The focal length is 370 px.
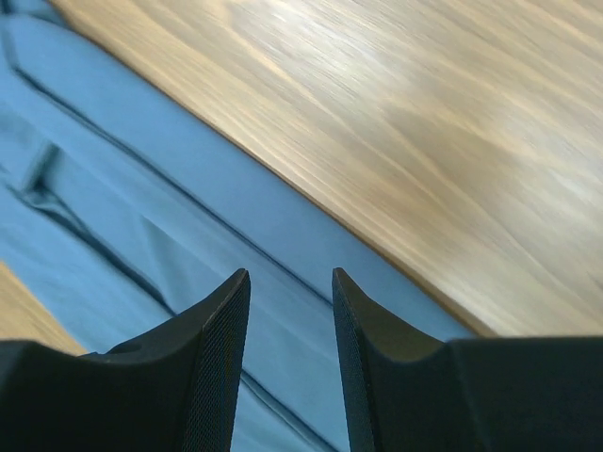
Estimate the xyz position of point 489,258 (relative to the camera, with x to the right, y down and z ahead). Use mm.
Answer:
(98, 16, 196)

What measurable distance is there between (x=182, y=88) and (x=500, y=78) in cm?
18.2

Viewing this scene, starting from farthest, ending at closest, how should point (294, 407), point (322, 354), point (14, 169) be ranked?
point (14, 169) → point (294, 407) → point (322, 354)

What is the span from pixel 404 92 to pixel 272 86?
0.244 ft

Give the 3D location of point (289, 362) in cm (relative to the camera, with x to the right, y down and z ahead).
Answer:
(-1.0, 9.4, 26.3)

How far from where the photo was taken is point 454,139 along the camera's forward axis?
187 mm

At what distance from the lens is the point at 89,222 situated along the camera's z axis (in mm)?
300

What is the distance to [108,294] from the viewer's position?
1.039ft

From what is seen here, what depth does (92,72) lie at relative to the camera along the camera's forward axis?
0.26 meters

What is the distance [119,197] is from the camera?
0.28 m

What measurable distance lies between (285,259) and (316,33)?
13.3cm

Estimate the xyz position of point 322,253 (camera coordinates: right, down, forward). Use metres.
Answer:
(0.012, 0.015, 0.230)

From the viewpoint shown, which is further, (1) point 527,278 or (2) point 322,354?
(2) point 322,354

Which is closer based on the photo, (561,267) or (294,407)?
(561,267)

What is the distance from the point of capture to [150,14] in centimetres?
23.0

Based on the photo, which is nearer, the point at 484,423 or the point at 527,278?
the point at 484,423

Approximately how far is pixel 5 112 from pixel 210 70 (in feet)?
0.67

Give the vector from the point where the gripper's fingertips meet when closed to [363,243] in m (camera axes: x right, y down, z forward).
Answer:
(0.040, -0.011, 0.070)

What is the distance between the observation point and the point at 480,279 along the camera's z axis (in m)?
0.20

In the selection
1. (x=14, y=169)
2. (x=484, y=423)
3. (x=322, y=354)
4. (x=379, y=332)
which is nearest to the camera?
(x=484, y=423)

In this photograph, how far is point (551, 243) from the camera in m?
0.18

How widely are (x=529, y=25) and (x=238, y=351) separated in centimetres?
18.2

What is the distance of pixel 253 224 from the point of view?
24.4 centimetres

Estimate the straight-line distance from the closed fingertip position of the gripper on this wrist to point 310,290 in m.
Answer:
0.10

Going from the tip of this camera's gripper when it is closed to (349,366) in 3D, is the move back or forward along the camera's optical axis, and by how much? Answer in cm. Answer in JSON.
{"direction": "back", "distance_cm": 5.9}

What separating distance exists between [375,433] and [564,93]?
17.3 cm

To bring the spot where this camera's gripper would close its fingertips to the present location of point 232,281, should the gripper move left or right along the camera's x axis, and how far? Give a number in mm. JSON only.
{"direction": "left", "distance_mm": 20}
